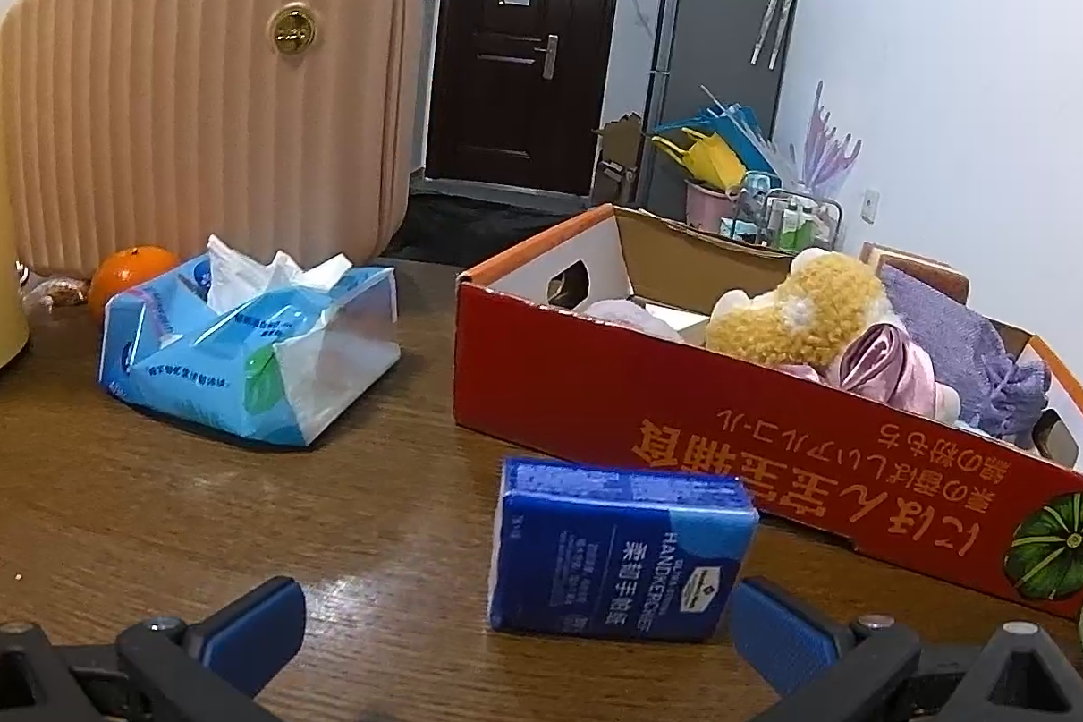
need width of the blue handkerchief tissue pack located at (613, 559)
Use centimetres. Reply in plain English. Side to side, the width of the blue handkerchief tissue pack located at (613, 559) is about 7.4 cm.
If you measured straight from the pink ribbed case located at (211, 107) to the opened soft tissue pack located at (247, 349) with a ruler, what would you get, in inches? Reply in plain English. The estimated distance from the opened soft tissue pack located at (247, 349) to the pink ribbed case located at (211, 107) is 7.1 in.
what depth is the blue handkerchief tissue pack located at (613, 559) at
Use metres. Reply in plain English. The camera sees the blue handkerchief tissue pack located at (613, 559) at a depth of 0.186 m.
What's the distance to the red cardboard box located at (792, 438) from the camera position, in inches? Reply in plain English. Relative to the camera, the red cardboard box located at (792, 438) sits at a depth of 9.6 in.
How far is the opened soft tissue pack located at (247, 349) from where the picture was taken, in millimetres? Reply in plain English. The z-distance from the camera to the opened soft tissue pack located at (247, 349) is 271 mm.
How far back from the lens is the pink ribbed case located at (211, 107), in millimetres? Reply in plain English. The pink ribbed case located at (211, 107) has a depth from the camera of 337 mm.
